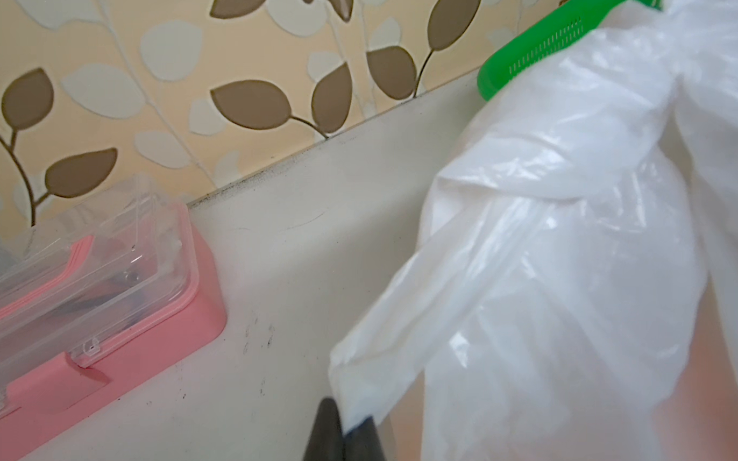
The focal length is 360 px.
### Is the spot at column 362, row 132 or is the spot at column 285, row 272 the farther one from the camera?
The spot at column 362, row 132

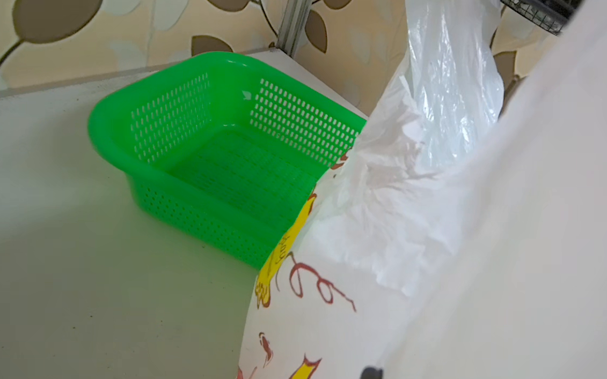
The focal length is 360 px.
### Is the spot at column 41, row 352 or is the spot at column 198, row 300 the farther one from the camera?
The spot at column 198, row 300

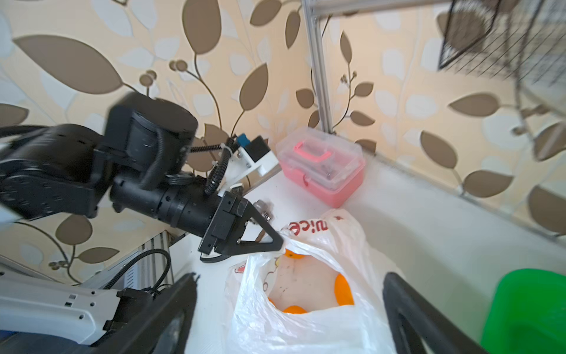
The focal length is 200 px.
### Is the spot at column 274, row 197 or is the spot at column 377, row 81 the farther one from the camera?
The spot at column 274, row 197

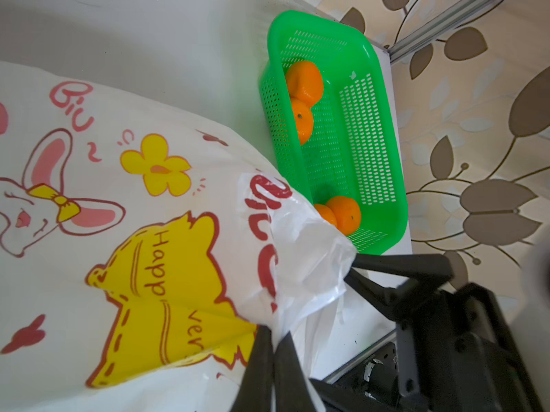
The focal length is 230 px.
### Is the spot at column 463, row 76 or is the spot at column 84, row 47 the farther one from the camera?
The spot at column 463, row 76

